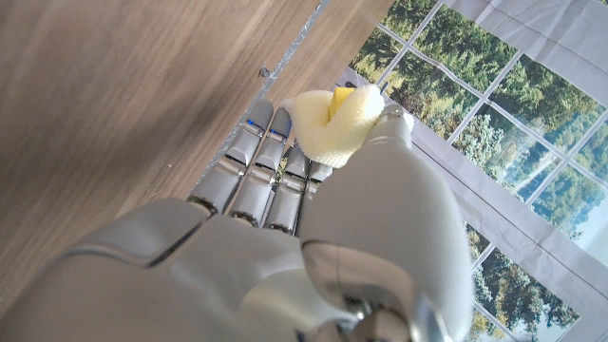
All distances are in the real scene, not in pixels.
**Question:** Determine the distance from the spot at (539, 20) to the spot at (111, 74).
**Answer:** roughly 0.72 m

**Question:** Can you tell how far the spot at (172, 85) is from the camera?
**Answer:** roughly 0.15 m

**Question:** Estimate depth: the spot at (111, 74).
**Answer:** roughly 0.11 m

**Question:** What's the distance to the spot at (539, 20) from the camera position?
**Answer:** roughly 0.44 m

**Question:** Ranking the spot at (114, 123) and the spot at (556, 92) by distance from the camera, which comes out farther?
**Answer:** the spot at (556, 92)

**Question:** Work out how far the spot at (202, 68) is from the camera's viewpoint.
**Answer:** roughly 0.16 m

